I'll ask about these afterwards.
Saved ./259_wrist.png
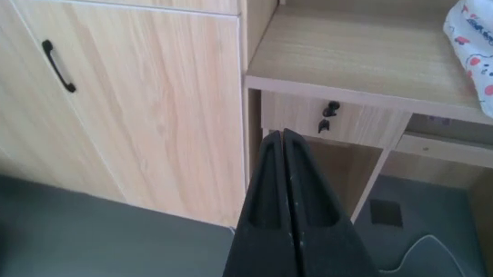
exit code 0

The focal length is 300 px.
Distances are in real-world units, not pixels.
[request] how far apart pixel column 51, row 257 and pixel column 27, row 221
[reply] about 200 mm
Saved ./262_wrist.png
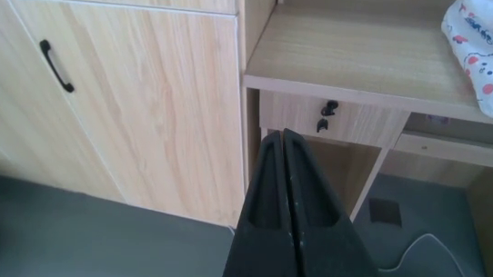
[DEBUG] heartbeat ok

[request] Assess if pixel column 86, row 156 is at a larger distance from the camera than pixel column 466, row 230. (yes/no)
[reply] no
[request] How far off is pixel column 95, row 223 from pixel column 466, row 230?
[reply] about 1411 mm
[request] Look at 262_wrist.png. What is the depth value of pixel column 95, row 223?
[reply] about 1113 mm
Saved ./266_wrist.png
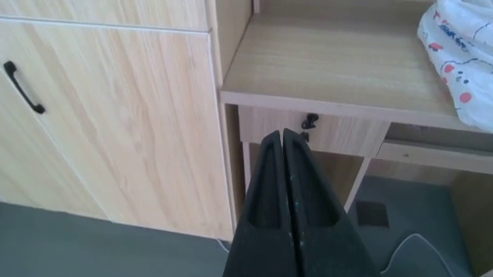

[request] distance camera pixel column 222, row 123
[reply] about 637 mm
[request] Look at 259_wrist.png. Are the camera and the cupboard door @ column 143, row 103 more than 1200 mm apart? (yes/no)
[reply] no
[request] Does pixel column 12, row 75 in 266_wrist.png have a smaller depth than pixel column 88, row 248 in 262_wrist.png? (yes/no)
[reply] yes
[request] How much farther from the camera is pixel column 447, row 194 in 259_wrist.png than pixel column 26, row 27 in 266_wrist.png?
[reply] 655 mm
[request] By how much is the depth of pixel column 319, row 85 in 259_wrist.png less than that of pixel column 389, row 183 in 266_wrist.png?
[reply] 680 mm
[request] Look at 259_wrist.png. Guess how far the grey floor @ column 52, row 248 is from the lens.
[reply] about 1056 mm
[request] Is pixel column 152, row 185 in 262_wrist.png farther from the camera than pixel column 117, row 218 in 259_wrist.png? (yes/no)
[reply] no
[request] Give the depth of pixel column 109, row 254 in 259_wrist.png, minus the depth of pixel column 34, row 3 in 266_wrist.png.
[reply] 532 mm
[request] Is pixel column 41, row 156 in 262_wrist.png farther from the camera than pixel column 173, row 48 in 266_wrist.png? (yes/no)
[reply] yes
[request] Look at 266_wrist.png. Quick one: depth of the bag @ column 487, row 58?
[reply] about 505 mm
